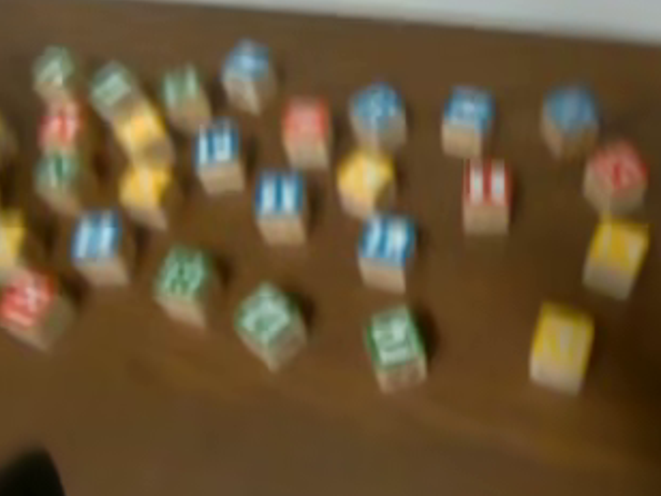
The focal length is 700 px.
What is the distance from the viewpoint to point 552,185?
479 millimetres

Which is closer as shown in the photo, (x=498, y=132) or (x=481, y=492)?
(x=481, y=492)

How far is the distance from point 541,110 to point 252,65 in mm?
227

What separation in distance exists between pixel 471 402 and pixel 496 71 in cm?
27.4

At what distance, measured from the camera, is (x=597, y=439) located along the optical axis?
384 millimetres

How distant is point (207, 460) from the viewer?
16.60 inches

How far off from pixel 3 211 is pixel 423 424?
361mm

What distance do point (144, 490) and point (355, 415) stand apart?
12.9cm

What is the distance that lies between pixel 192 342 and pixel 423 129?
22.9 cm

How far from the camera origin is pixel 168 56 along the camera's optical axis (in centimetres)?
61.8

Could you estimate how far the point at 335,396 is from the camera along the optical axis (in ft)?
1.40

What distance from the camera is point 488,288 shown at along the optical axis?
1.463ft

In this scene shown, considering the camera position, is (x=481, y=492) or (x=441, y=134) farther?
(x=441, y=134)

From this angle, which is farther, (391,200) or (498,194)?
(391,200)

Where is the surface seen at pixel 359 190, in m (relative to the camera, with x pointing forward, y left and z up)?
(0.470, -0.021, 0.039)

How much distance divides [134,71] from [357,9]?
0.658ft

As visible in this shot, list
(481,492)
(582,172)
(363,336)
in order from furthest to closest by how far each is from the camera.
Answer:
(582,172) → (363,336) → (481,492)

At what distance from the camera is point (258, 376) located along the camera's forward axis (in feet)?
1.46

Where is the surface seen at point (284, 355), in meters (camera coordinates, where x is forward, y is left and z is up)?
(0.443, 0.028, -0.067)

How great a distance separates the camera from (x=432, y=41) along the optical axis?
57.5cm

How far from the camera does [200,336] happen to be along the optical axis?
1.529ft

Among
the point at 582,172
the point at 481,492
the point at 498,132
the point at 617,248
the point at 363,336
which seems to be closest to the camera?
the point at 481,492

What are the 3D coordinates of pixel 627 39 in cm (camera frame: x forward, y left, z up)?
(54.2, -24.3, 17.0)
